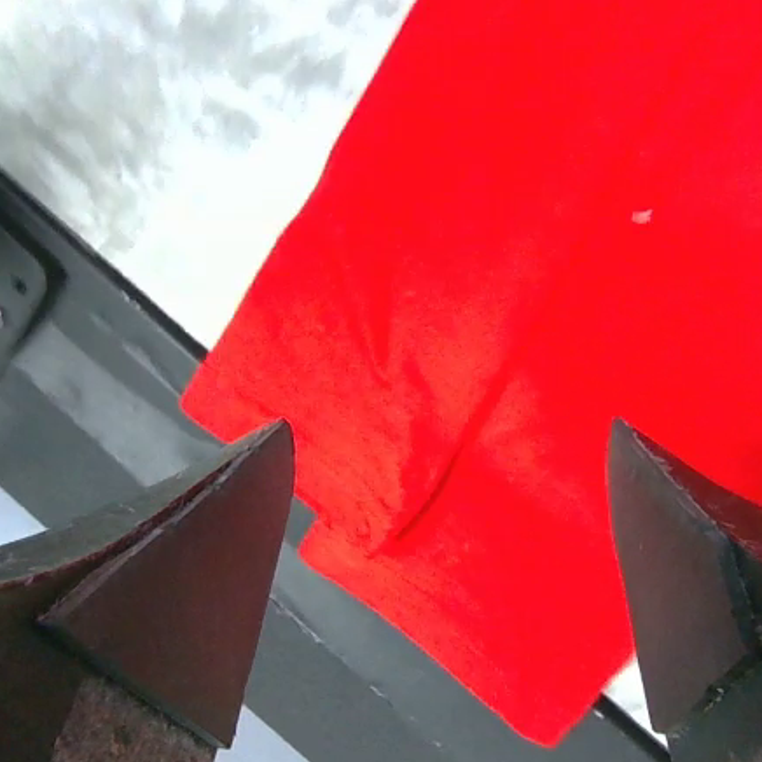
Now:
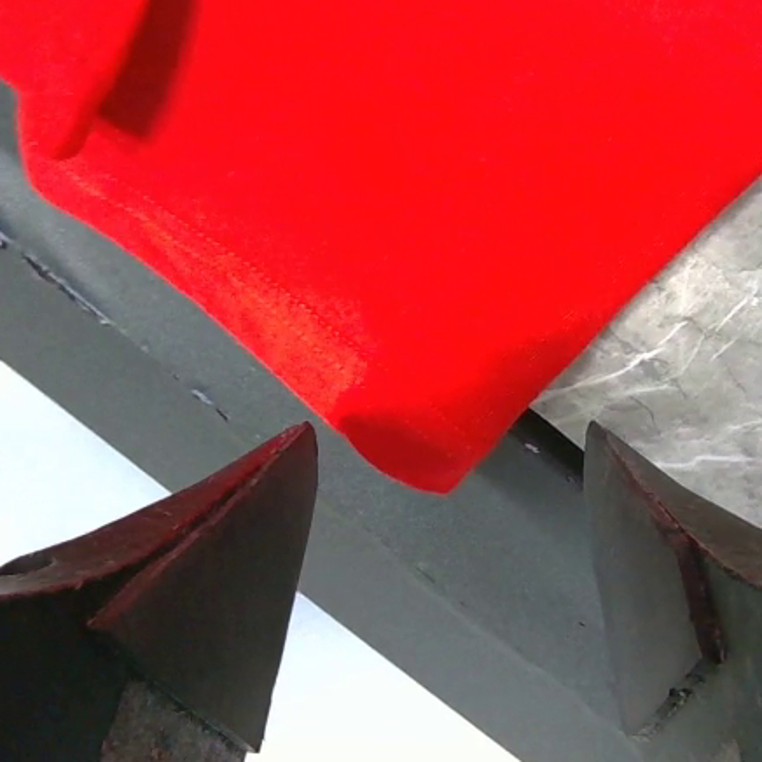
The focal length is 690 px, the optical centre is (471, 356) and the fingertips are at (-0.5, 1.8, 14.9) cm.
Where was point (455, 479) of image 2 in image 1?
[555, 731]
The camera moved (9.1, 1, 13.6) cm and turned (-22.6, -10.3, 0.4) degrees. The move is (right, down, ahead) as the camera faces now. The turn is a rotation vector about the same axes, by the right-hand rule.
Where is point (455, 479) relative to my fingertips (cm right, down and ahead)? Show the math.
In image 1: (555, 731)
Lens distortion: small
With the camera's turn undone = (555, 731) rotated by (22.6, 10.3, -0.4) degrees = (670, 433)
Shift in x = 670 - 455 = 215 px
Pixels from centre = 670 - 471 = 199 px
Depth = (focal length · move right - pixels from centre · move ahead) / shift = (690 · 9.1 - 199 · 13.6) / 215 = (6279 - 2706.4) / 215 = 3572.6 / 215 = 16.6 cm
Right of the camera = (x - centre x) · depth / focal length = (455 - 471) · 16.6 / 690 = -0.4 cm
Down from the camera = (y - centre y) · depth / focal length = (479 - 356) · 16.6 / 690 = 3.0 cm
Offset = (right, down, depth) - fingertips = (-0.4, 3.0, 16.6) - (-0.5, 1.8, 14.9) = (0.1, 1.2, 1.7) cm
Between the fingers? no
